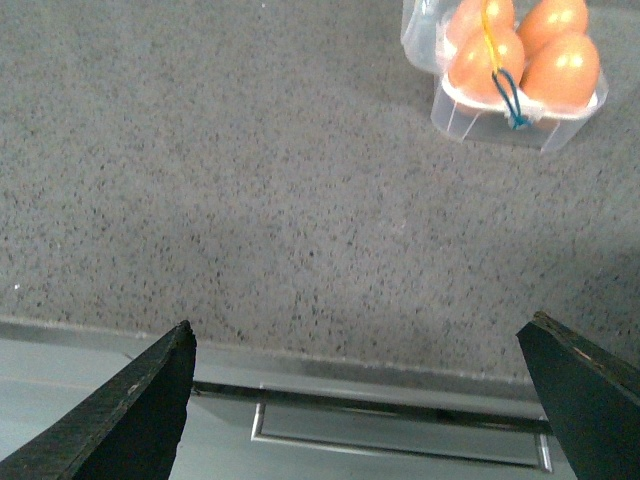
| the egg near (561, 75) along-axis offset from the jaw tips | 16.9 cm |
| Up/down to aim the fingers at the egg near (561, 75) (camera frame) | up |
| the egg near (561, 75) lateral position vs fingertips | right 13.1 cm |
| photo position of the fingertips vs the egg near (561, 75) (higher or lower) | lower |
